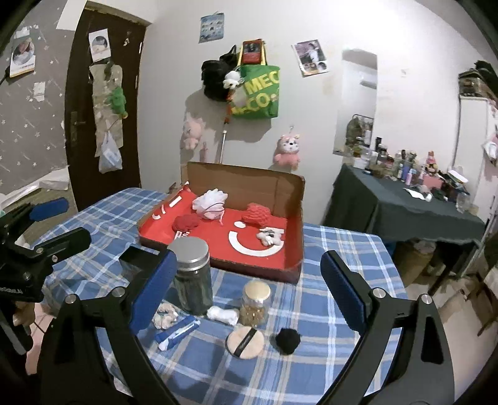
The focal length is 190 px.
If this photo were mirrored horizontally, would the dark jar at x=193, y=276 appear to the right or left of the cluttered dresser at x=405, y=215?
right

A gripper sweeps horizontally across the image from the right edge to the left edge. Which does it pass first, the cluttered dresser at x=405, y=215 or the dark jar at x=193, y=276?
the cluttered dresser

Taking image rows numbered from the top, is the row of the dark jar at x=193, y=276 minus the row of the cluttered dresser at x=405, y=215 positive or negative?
positive

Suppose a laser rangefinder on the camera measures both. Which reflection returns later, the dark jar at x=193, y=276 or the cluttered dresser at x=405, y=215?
the cluttered dresser

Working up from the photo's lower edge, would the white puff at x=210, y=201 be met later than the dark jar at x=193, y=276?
yes

